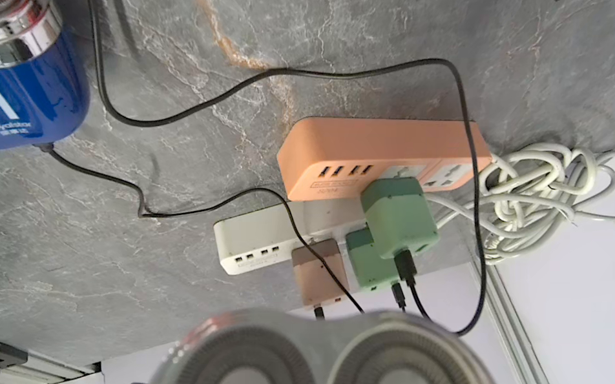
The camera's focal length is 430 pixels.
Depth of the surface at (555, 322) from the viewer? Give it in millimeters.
I'd say 754 mm.

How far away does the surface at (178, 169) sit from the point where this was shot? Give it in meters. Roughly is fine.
I'd say 0.29 m.

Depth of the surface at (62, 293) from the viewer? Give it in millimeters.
About 417 mm.

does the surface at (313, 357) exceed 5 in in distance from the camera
no

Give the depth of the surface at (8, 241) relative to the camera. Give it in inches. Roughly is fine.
Estimated at 12 in.

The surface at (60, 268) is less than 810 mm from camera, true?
yes

